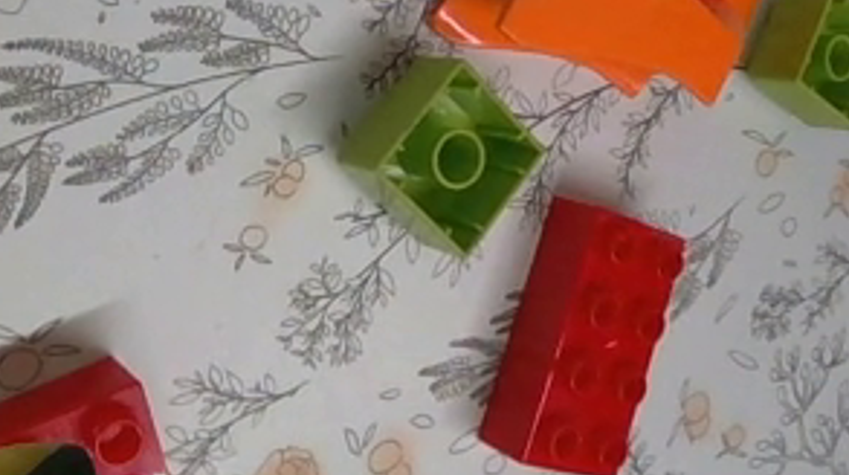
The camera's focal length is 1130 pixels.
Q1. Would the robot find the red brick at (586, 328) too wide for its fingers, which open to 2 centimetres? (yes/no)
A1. yes

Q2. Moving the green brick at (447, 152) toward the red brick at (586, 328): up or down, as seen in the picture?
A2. down

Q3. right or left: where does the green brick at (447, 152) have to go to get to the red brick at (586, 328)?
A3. right

